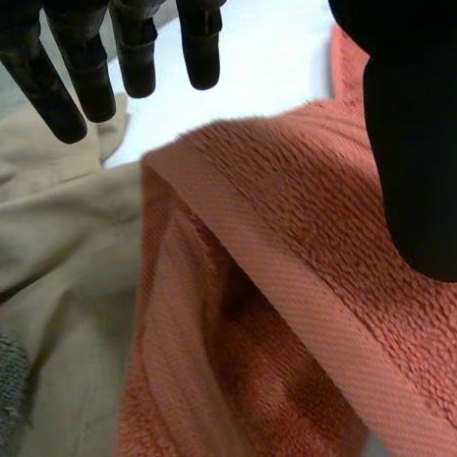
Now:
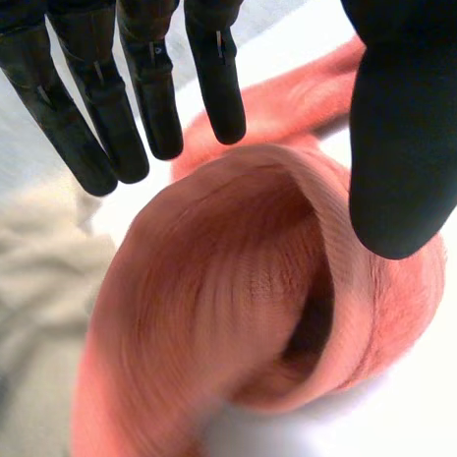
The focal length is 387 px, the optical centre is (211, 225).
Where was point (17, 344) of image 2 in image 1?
[47, 316]
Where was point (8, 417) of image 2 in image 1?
[49, 417]
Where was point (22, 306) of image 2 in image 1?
[47, 265]
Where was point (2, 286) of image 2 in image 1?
[17, 238]
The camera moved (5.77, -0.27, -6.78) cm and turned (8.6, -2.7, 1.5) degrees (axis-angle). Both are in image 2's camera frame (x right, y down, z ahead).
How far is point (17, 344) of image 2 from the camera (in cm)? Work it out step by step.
In image 1: (47, 316)
Lens distortion: small
Without the rotation = (47, 316) rotated by (-8.6, 2.7, -1.5) degrees = (64, 382)
Shift in x = 64 - 17 = 47 px
Pixels from centre = 64 - 211 = -147 px
Depth = (focal length · move right - pixels from centre · move ahead) / shift = (387 · 5.77 - (-147) · (-6.78)) / 47 = (2232.99 - 996.66) / 47 = 1236.33 / 47 = 26.3 cm
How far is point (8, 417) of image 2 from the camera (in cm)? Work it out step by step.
In image 1: (49, 417)
Lens distortion: small
Without the rotation = (49, 417) rotated by (-8.6, 2.7, -1.5) degrees = (62, 496)
Shift in y = 496 - 417 = 79 px
Pixels from centre = 496 - 225 = 271 px
Depth = (focal length · move down - pixels from centre · move ahead) / shift = (387 · (-0.27) - 271 · (-6.78)) / 79 = (-104.49 - (-1837.38)) / 79 = 1732.89 / 79 = 21.9 cm
